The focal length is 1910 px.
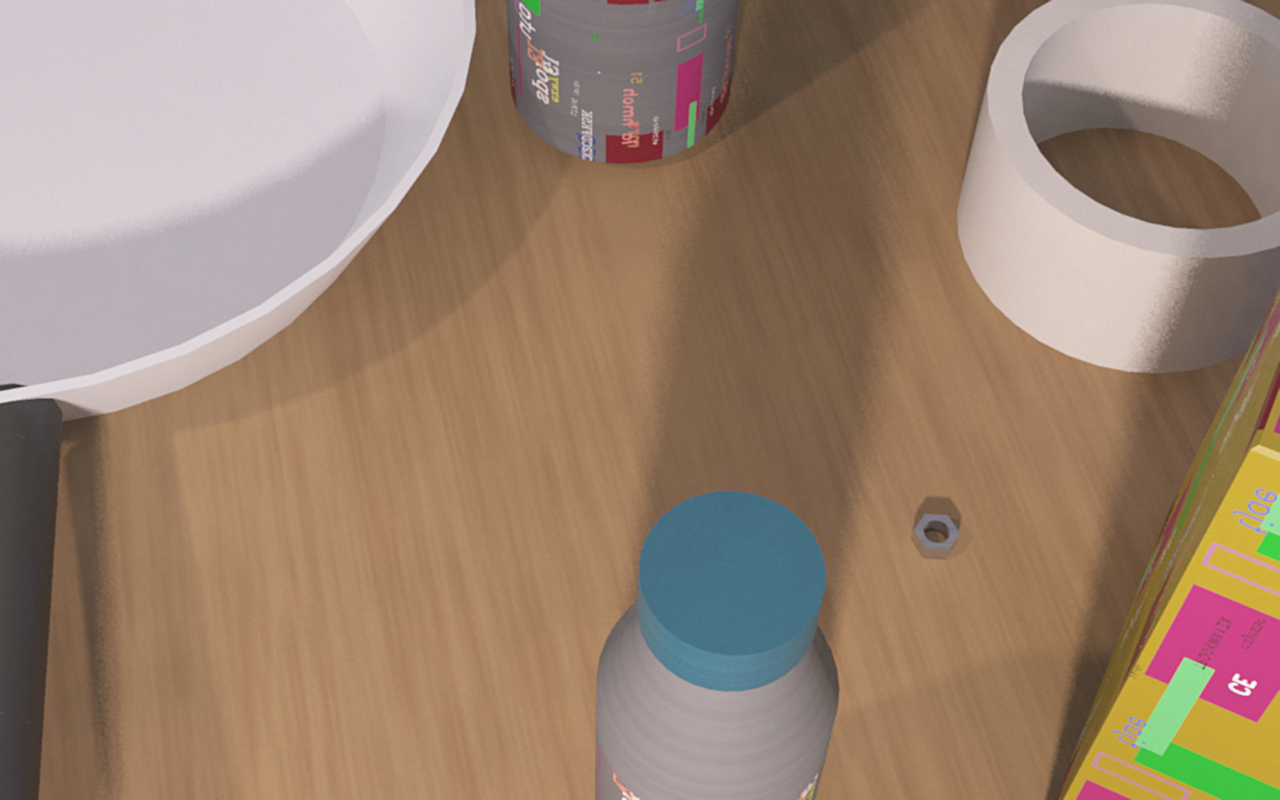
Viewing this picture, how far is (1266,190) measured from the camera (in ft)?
1.701

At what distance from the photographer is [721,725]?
0.316 meters

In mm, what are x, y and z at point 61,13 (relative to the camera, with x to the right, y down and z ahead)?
(-167, -111, 551)

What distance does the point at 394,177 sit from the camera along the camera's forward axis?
19.30 inches

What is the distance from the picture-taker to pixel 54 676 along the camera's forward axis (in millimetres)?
439

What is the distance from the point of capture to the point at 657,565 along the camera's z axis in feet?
1.004

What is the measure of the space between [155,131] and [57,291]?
5.8cm

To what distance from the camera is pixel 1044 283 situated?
0.482m

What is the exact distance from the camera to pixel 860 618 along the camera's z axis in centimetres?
45.2

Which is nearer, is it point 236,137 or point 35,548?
point 35,548

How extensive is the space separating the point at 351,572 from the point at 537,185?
128mm

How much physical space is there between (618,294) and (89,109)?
159 millimetres

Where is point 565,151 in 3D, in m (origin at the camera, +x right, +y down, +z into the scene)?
(-0.020, -0.068, 0.523)

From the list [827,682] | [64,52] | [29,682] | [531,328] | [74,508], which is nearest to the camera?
[827,682]

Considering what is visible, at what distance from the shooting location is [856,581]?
45.7 centimetres

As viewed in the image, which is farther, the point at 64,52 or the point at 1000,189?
the point at 64,52

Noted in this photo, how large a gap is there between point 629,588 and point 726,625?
15.6 centimetres
